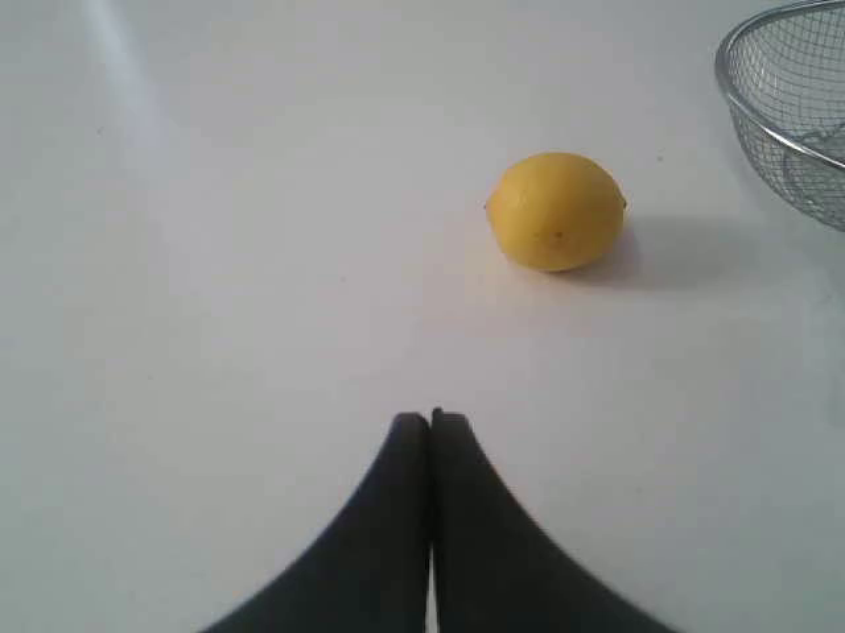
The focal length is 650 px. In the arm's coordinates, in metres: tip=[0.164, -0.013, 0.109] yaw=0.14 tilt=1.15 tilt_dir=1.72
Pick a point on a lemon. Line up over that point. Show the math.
Lemon: pixel (555, 210)
Where the gripper would land: below the image
Gap right in the image: about 0.055 m
Gap up in the image: about 0.161 m
Image right, in the arm's axes = (cos(yaw), sin(yaw)) = (cos(0.14), sin(0.14)) = (0.990, 0.140)
Image up, in the arm's axes = (-sin(yaw), cos(yaw)) = (-0.140, 0.990)
Move = gap right * image right + gap up * image up = 0.055 * (0.990, 0.140) + 0.161 * (-0.140, 0.990) = (0.032, 0.167) m
Goal = tip + move = (0.164, -0.013) + (0.032, 0.167) = (0.196, 0.154) m
Distance to move = sqrt(0.032^2 + 0.167^2) = 0.170 m
Lined up to begin with (within 0.02 m)? 0.170 >= 0.02, so no
